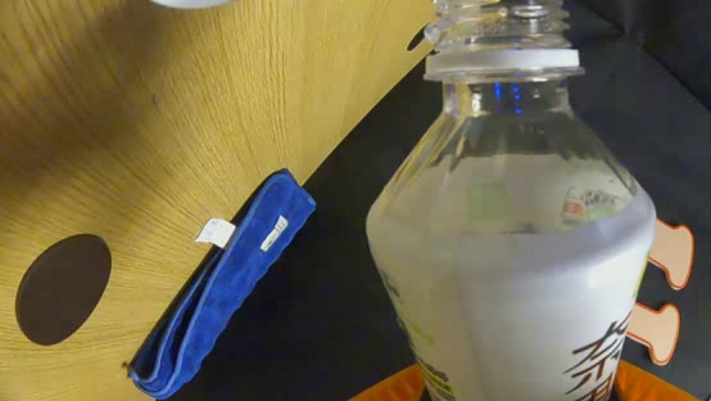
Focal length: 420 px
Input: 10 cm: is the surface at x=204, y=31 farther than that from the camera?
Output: yes
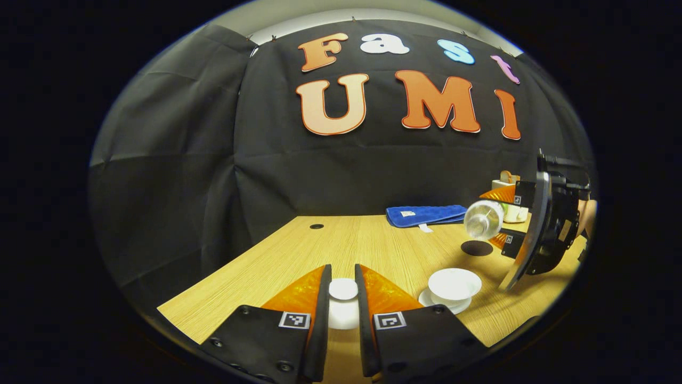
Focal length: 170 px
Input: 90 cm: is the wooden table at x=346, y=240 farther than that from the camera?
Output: no
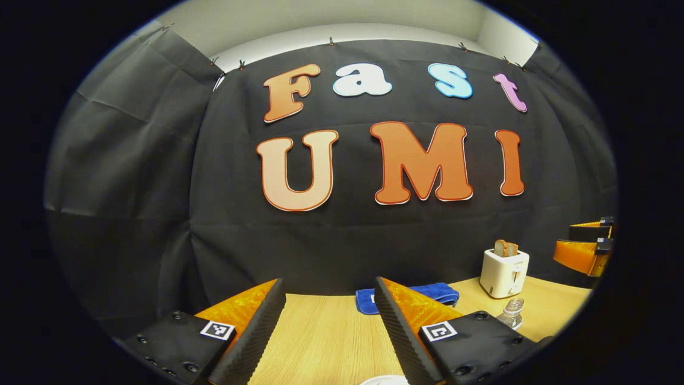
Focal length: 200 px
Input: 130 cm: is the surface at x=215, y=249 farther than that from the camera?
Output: no
